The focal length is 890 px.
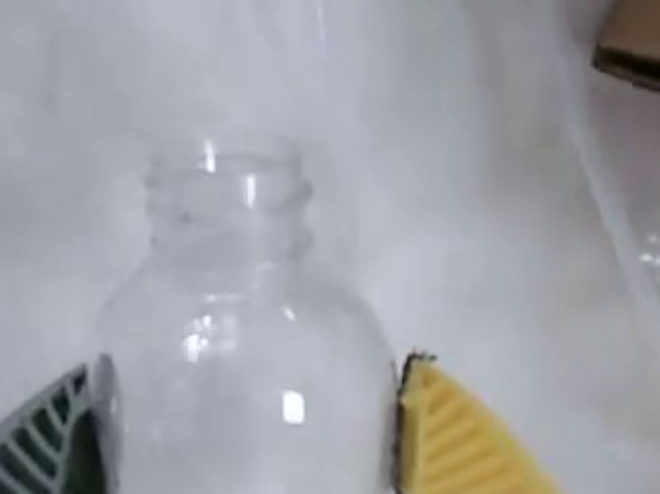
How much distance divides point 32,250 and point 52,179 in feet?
0.043

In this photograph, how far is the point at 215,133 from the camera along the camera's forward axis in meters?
0.149

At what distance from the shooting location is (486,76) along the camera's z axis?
0.154 m

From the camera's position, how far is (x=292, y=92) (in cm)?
14.9

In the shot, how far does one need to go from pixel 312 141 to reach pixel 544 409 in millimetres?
66

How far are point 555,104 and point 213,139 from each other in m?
0.058

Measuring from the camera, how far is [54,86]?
5.63 inches

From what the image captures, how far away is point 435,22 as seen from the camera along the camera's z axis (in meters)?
0.151

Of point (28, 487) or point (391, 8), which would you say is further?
point (391, 8)

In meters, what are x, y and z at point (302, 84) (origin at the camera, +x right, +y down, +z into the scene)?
(-0.005, -0.027, 0.149)

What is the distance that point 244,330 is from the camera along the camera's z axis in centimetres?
12.3

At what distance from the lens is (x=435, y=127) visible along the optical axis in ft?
0.507

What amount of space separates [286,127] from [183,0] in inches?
1.05

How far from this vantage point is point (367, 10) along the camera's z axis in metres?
0.149

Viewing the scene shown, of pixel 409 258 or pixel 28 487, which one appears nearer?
pixel 28 487

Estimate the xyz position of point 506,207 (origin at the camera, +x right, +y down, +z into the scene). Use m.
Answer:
(0.030, -0.007, 0.160)

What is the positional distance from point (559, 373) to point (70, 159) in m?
0.095

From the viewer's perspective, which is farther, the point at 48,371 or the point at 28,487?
the point at 48,371

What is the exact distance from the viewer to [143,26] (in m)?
0.143

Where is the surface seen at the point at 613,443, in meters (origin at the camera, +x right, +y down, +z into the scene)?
(0.052, 0.036, 0.174)

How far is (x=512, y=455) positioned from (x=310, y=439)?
2.7cm
